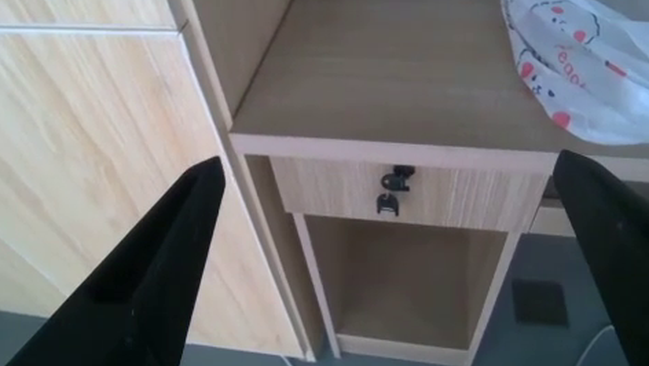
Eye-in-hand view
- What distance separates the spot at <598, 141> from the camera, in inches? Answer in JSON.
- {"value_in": 15.5}
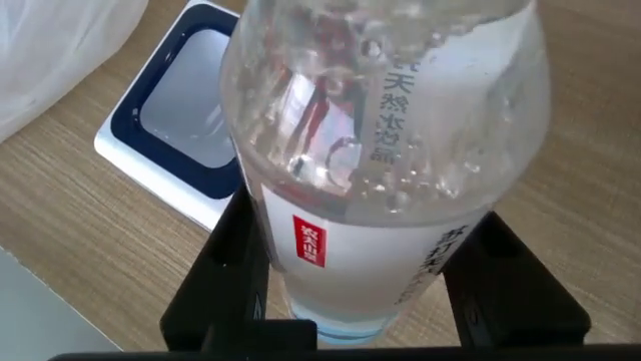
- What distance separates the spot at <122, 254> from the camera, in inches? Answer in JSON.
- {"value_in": 8.3}
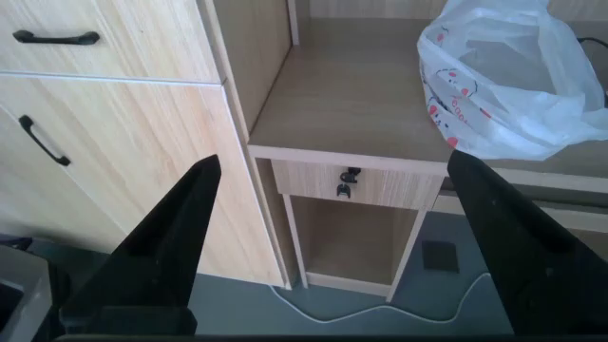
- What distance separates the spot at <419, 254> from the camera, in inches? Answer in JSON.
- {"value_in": 42.9}
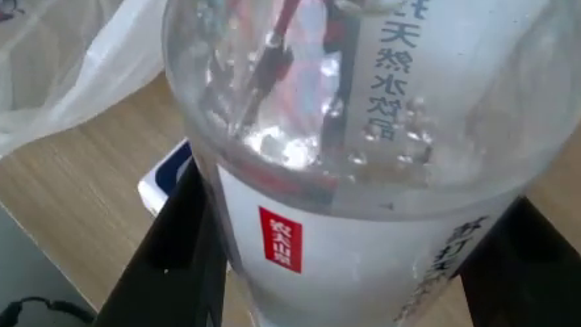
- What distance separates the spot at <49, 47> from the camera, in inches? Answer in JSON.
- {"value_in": 16.3}
